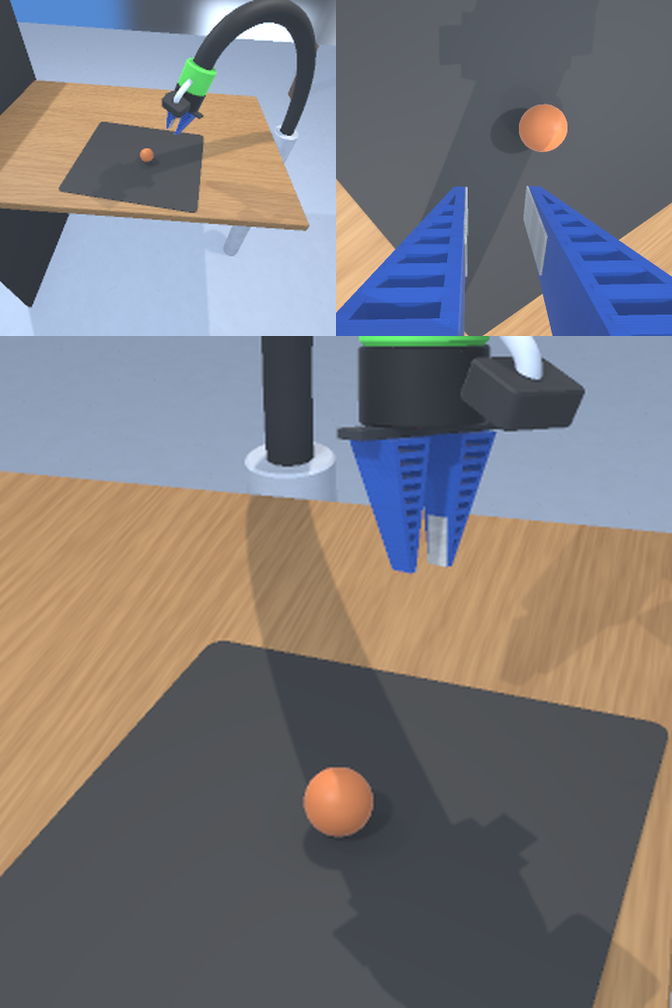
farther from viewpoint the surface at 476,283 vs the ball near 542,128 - The surface at 476,283
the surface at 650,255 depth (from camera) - 36.3 centimeters
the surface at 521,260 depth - 30.0 centimeters
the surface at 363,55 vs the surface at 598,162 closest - The surface at 363,55
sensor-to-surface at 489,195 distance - 27.1 centimeters
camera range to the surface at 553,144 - 23.7 centimeters
